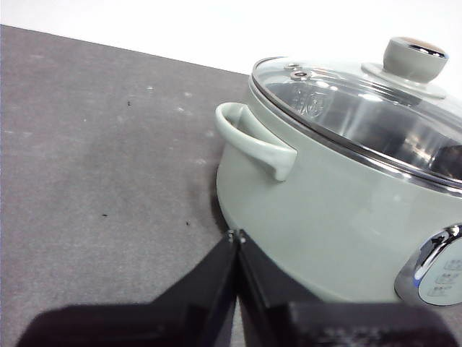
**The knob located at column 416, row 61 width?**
4.4 centimeters

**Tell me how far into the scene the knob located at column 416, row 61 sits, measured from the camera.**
24.3 centimeters

